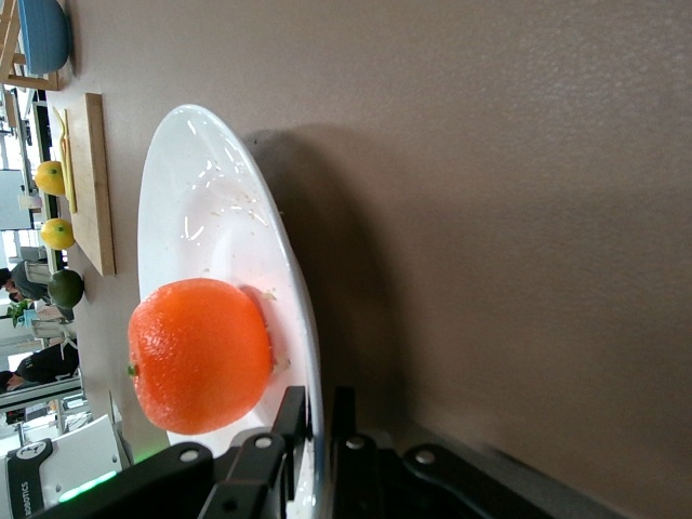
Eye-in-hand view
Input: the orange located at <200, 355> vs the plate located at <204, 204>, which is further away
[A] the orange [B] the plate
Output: B
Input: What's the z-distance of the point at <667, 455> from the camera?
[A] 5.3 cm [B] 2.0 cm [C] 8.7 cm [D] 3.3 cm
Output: C
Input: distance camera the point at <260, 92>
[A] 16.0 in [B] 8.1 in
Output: B
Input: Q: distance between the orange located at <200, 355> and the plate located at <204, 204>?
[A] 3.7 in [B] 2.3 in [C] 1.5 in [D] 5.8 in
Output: A
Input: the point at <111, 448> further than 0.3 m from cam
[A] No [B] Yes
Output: B
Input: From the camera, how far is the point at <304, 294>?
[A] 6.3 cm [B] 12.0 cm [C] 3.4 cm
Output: B
